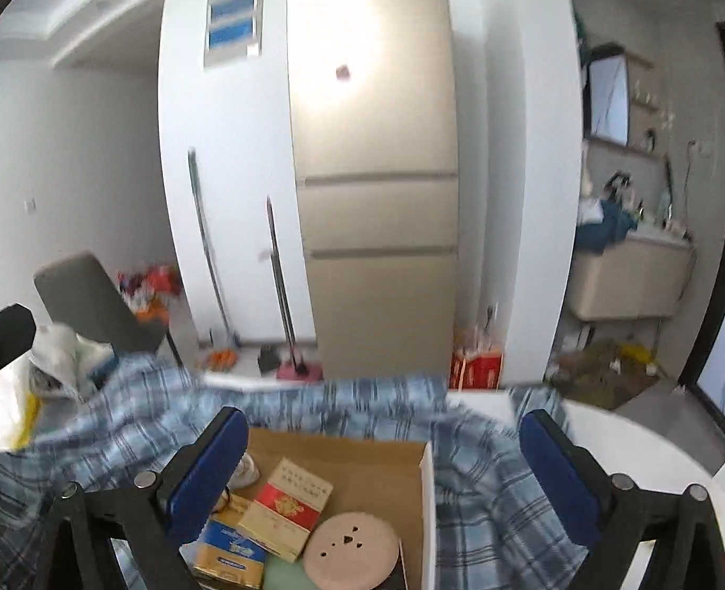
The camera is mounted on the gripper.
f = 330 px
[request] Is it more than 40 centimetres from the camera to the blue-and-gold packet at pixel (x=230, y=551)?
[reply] No
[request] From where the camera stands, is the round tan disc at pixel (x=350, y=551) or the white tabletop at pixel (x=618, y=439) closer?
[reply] The round tan disc
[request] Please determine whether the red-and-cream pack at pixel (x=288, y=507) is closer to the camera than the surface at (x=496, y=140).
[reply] Yes
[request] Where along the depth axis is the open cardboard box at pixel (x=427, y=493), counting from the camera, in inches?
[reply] 9.8 inches
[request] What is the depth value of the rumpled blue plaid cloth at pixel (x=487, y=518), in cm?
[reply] 22.6 centimetres
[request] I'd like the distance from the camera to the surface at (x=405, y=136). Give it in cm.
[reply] 90.1 centimetres
